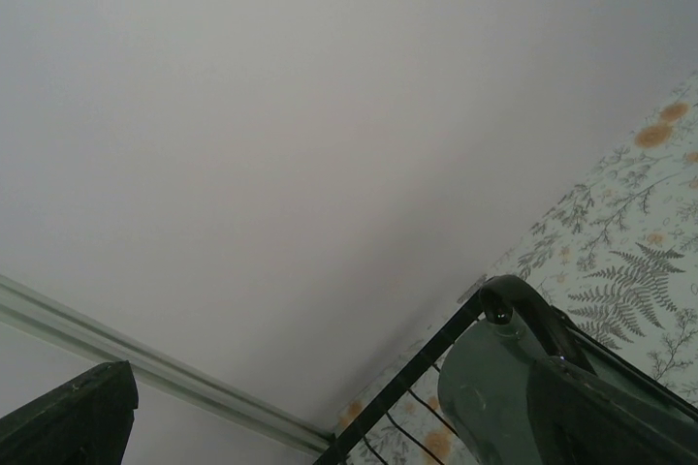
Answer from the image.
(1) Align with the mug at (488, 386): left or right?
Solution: right
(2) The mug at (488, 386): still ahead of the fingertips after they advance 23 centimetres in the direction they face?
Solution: nope
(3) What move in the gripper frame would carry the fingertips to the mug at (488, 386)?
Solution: right by 8.5 centimetres, down by 9.6 centimetres and forward by 9.5 centimetres
